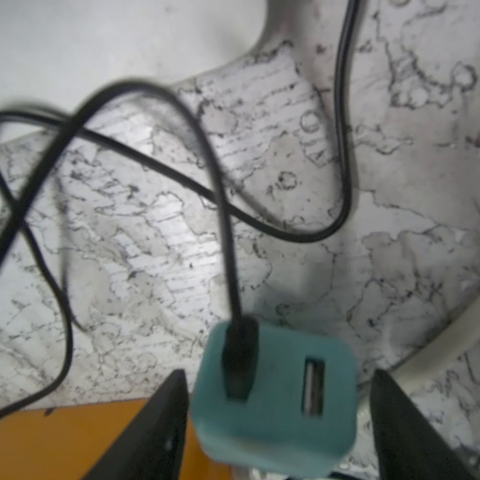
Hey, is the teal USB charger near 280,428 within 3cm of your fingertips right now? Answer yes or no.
yes
